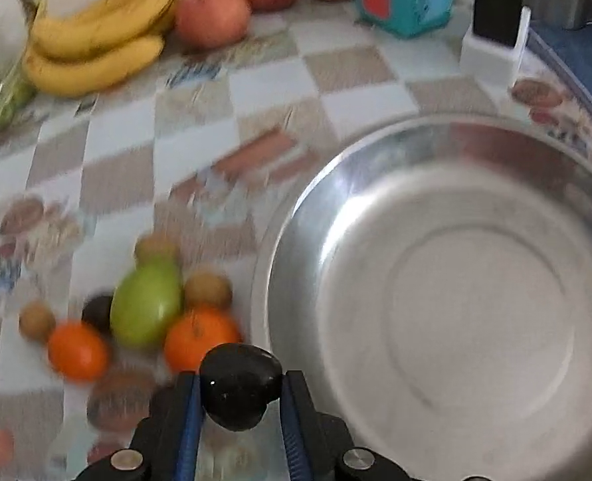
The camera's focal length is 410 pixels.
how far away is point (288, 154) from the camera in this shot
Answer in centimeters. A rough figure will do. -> 27cm.
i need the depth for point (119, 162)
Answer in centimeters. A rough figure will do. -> 30cm.
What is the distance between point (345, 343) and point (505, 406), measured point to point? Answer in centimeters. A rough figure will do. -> 9cm.
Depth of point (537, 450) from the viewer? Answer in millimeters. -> 157mm.
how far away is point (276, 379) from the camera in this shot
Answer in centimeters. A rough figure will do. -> 12cm.
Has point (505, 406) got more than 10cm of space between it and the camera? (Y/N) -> Y.
